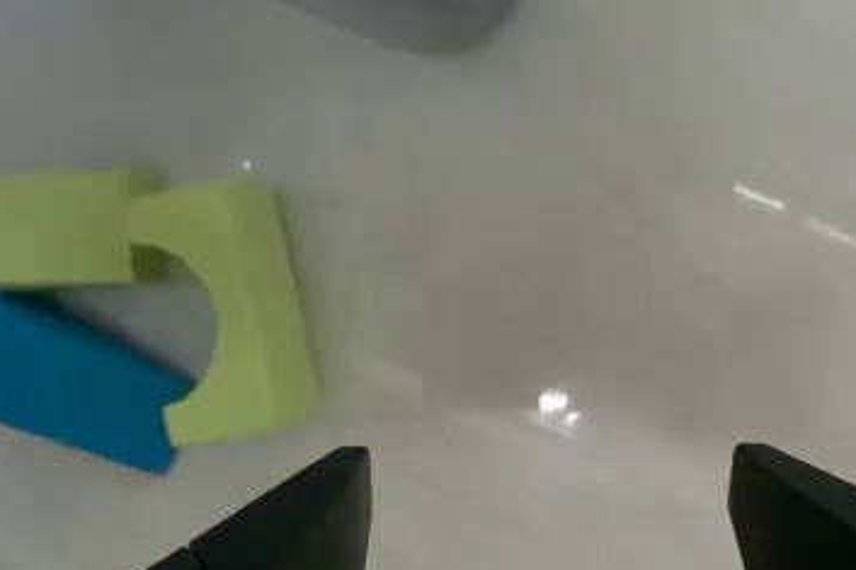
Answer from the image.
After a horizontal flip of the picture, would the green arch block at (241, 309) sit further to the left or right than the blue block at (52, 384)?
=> left
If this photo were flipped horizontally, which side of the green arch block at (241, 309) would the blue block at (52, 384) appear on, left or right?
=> right
